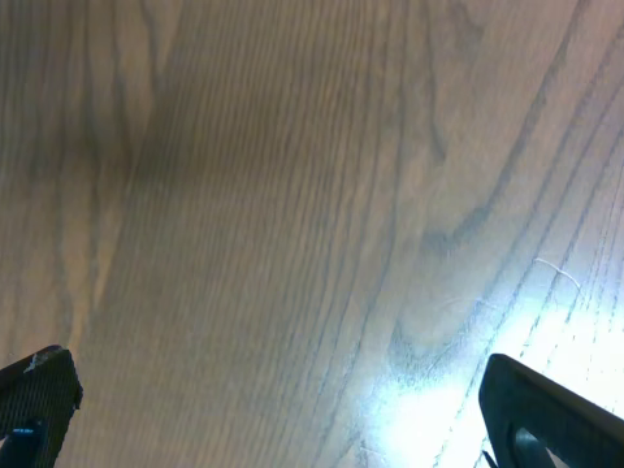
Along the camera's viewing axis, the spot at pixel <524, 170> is 26.1 cm out.
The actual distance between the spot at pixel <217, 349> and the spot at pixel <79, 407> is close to 10.0 cm.
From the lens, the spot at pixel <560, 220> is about 26.2 cm away.
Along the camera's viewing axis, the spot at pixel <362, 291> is 26.1 cm out.
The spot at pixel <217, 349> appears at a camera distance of 26.0 cm.
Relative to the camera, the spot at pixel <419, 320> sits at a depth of 26.2 cm.
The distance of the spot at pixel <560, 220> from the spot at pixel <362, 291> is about 12.4 cm.
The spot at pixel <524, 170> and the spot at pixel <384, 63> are 10.5 cm apart.
